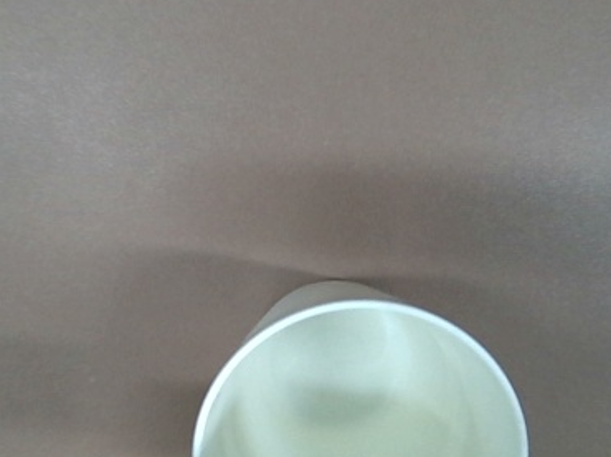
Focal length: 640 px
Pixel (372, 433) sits 21.9 cm from the camera.
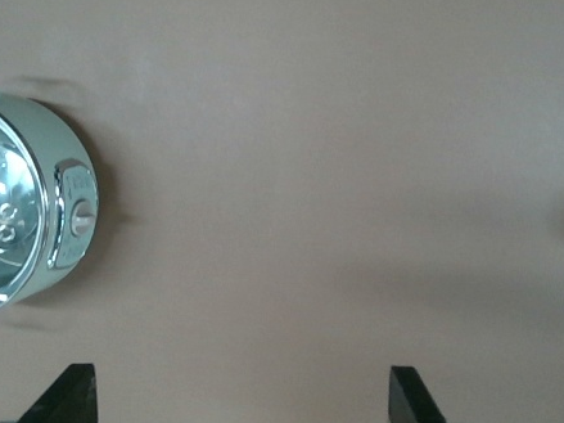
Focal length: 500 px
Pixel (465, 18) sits 56.8 cm from the camera.
